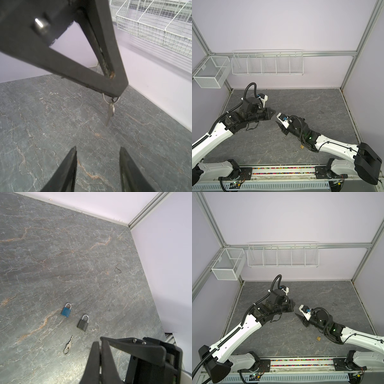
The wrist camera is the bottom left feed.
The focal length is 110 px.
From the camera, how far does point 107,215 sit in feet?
2.06

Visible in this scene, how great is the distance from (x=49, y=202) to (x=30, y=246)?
0.22 meters

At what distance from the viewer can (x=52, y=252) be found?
0.40 metres

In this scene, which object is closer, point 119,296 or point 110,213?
point 119,296

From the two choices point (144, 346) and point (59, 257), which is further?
point (59, 257)

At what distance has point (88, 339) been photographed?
38.0 cm

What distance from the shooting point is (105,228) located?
1.948 feet

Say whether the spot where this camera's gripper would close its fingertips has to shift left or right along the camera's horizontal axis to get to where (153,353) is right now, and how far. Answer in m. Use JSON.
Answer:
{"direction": "right", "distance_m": 0.067}

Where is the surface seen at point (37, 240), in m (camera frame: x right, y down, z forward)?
(-0.205, -0.155, 0.380)

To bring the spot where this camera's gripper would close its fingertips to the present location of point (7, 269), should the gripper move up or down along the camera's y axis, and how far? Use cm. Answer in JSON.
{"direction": "up", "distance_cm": 9.9}

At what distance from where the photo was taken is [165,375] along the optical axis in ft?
0.41

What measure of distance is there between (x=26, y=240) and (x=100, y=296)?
0.32 m

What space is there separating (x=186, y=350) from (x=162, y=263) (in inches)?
18.51

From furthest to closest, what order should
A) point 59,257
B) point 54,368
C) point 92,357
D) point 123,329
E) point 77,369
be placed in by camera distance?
point 123,329 > point 59,257 > point 77,369 > point 54,368 > point 92,357

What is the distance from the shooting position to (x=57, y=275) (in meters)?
0.38

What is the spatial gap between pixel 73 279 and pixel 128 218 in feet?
1.93

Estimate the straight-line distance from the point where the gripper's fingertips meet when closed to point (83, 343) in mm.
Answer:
303

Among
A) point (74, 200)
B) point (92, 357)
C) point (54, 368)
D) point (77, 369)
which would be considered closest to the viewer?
point (92, 357)

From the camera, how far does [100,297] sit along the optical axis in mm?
453

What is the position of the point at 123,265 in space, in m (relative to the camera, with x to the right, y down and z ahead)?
(0.150, -0.117, 0.588)

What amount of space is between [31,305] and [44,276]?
0.09 metres

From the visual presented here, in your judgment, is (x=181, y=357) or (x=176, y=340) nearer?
(x=181, y=357)

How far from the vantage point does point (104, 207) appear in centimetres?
58.6

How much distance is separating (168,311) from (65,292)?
1.980 ft

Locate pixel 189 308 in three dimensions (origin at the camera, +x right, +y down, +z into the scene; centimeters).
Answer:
(49.0, 10.0, 55.7)

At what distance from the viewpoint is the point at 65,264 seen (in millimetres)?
411

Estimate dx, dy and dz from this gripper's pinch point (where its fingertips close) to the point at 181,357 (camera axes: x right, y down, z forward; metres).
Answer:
(0.109, 0.035, 0.043)
